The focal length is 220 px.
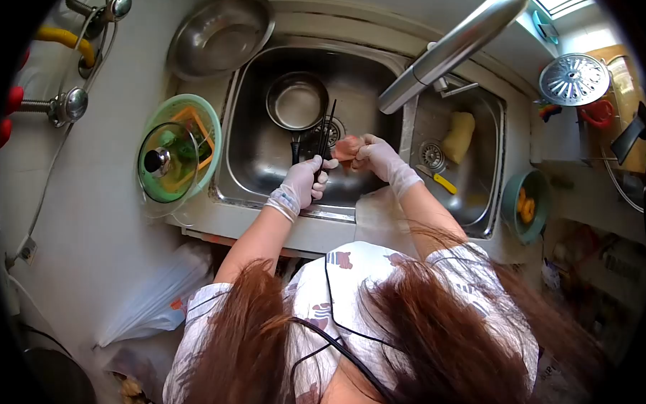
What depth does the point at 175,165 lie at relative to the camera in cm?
40.3

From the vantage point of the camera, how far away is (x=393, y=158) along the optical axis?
16.28 inches

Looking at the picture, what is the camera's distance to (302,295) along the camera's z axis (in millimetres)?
254

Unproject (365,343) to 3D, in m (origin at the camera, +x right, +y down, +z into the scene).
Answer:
(0.037, 0.126, 0.164)

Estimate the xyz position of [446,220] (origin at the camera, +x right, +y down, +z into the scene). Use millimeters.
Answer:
(225, 33, 355)

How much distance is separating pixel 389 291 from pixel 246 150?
0.510 meters

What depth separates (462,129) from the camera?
1.857 ft

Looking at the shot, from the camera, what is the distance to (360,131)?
2.119 ft

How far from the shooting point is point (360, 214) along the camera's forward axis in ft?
1.617

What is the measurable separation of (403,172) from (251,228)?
0.299 metres

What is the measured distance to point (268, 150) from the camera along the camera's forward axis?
0.604 metres

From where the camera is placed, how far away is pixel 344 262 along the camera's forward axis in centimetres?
31.8

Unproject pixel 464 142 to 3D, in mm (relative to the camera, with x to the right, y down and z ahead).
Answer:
(446, -189, 569)

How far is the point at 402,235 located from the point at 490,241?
1.040ft

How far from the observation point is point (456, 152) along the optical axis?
1.888 feet
